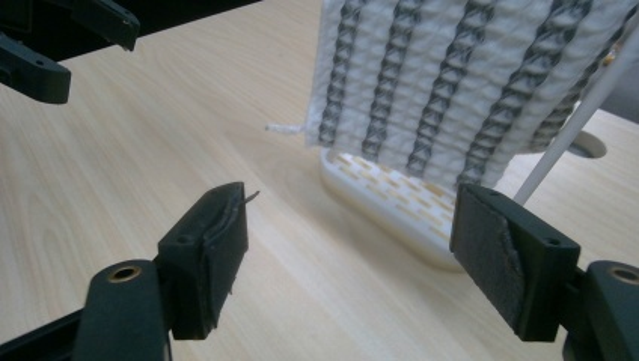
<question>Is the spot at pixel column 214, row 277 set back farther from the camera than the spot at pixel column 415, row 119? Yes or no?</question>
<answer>no</answer>
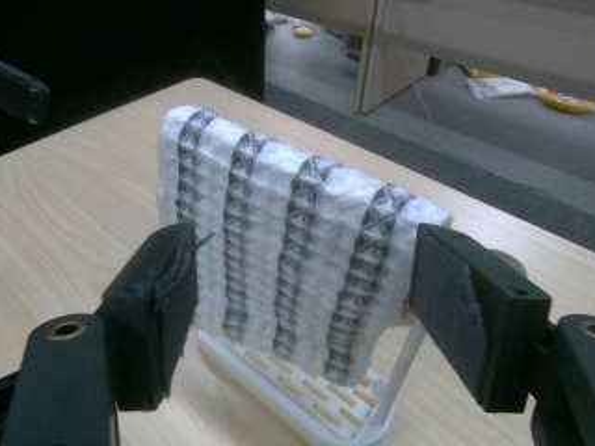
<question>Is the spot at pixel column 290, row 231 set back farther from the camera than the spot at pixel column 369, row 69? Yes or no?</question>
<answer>no</answer>
